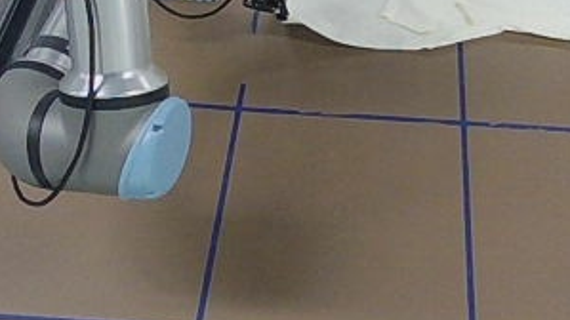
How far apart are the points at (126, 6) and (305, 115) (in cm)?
56.7
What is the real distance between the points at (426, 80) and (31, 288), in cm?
74.6
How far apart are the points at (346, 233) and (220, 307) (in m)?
0.224
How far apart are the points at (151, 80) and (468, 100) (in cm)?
67.7
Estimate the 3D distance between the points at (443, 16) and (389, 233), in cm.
48.7
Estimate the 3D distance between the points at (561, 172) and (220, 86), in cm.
61.6
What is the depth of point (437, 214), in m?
1.132
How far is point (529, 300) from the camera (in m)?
1.053
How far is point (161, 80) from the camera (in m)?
0.763
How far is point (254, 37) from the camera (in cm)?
135.4
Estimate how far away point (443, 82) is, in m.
1.295
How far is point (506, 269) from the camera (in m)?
1.080
